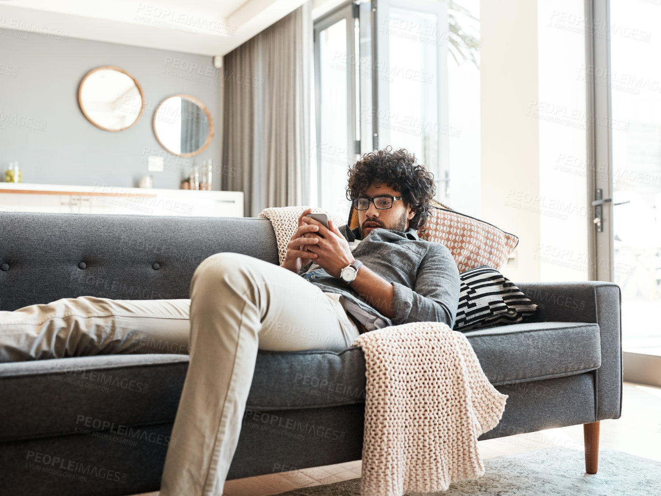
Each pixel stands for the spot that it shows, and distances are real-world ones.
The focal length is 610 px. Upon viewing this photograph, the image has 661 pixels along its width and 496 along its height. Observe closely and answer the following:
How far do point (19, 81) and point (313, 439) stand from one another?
16.9ft

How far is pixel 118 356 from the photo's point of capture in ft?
4.03

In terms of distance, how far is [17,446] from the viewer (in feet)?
3.49

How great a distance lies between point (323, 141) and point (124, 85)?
204cm

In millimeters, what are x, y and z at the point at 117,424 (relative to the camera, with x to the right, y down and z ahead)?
(-386, 320, 1123)

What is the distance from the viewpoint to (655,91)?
3019mm

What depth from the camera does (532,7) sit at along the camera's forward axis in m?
3.29

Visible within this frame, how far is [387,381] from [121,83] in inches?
204

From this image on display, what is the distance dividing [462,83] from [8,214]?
3316mm

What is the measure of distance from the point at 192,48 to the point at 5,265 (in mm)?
4570

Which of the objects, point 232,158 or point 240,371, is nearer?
point 240,371

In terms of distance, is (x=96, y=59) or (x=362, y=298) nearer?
(x=362, y=298)

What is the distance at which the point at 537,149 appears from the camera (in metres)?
3.23

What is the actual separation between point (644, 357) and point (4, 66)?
5.30 metres

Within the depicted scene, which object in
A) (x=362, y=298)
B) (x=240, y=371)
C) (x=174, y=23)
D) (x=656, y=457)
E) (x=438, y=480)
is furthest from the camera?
(x=174, y=23)

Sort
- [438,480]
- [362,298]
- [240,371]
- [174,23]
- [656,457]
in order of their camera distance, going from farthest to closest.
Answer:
[174,23] > [656,457] > [362,298] > [438,480] > [240,371]

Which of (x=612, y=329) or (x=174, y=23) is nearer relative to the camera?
(x=612, y=329)

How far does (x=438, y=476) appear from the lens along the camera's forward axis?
1.30m

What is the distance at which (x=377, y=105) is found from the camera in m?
4.44

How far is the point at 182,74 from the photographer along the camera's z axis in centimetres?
599

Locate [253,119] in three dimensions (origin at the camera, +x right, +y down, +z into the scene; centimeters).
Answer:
(-71, -118, 564)

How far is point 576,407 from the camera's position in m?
1.64

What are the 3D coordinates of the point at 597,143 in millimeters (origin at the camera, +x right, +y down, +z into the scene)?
(1450, -566, 3290)
